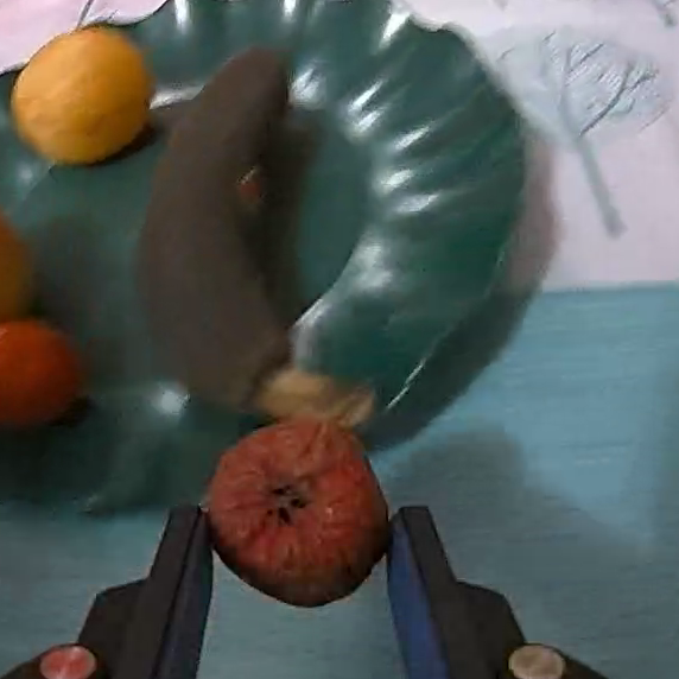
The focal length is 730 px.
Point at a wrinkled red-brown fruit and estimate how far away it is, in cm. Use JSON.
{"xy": [296, 511], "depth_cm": 11.2}
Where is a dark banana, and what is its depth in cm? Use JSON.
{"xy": [208, 245], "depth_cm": 20.1}
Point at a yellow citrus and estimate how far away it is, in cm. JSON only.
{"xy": [83, 97], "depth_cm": 25.1}
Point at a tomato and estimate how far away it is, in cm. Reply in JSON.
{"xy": [16, 369], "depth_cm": 18.9}
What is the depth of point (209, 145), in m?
0.221
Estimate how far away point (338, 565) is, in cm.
11.0
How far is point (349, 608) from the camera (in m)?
0.169
